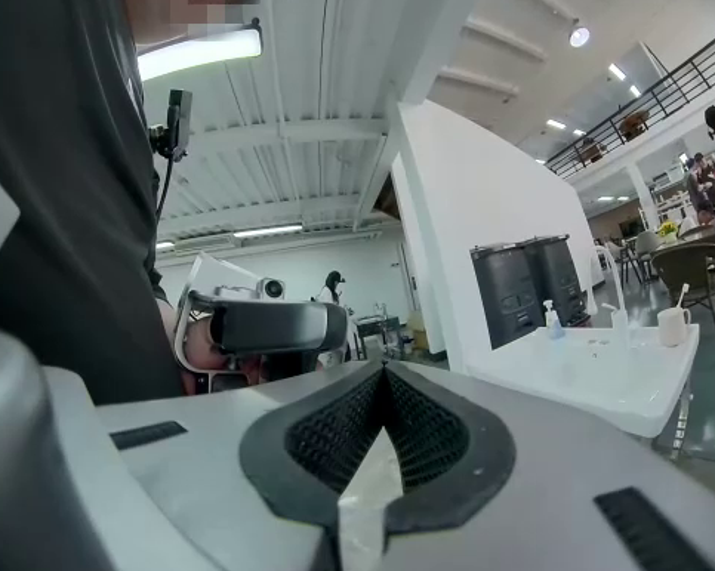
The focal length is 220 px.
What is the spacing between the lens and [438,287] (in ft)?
4.923

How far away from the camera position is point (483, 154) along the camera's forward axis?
2.441m

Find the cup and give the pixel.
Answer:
[674, 324]

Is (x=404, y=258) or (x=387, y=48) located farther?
(x=404, y=258)

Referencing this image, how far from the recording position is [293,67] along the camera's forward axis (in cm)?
119.1

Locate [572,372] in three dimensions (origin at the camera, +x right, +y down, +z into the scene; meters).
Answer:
(0.616, 0.284, 0.476)

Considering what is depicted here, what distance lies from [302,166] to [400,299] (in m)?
3.058

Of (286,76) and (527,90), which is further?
(527,90)

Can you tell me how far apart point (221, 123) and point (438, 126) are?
2.607 metres

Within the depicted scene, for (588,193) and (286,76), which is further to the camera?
(588,193)

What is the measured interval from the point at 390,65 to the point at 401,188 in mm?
1320

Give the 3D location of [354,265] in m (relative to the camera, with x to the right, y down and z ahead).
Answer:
(-0.063, -0.400, 4.492)

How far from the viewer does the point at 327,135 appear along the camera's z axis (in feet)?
6.141

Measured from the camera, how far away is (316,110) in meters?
1.683

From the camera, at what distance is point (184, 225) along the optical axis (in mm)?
3142

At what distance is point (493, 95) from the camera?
3.989 metres

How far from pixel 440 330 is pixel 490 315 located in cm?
71.8

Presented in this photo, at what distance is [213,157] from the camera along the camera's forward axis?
2.022 meters
